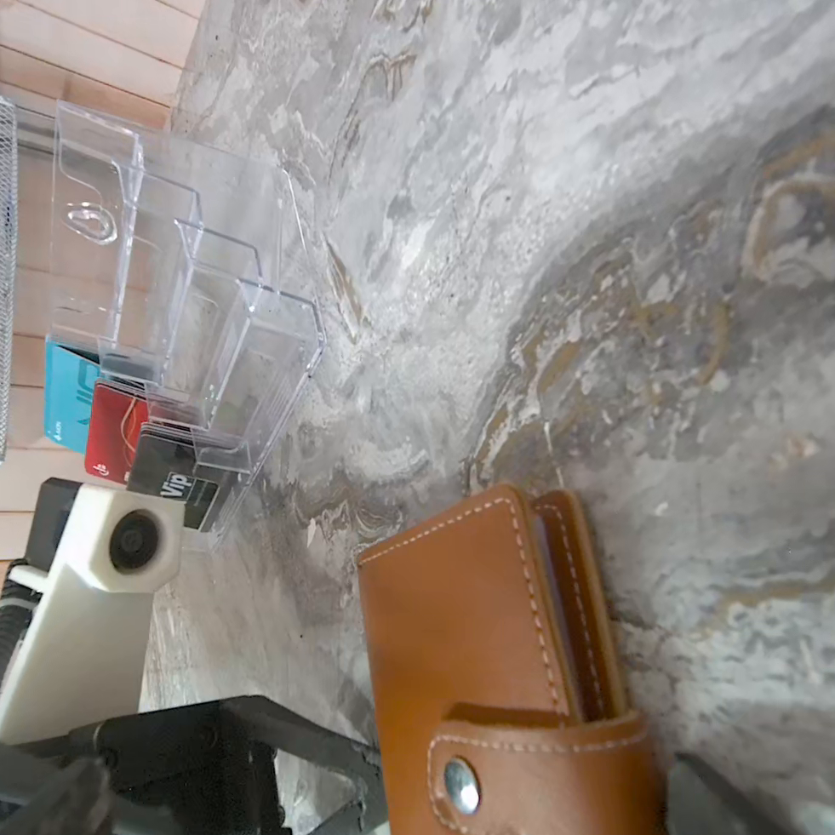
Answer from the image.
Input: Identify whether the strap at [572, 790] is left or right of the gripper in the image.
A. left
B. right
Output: B
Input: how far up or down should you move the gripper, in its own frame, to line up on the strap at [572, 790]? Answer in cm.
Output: Up by 0.2 cm.
